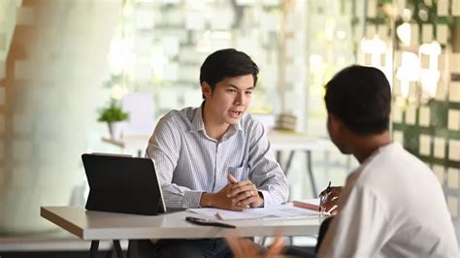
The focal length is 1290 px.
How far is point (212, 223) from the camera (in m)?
4.339
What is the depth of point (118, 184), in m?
4.615
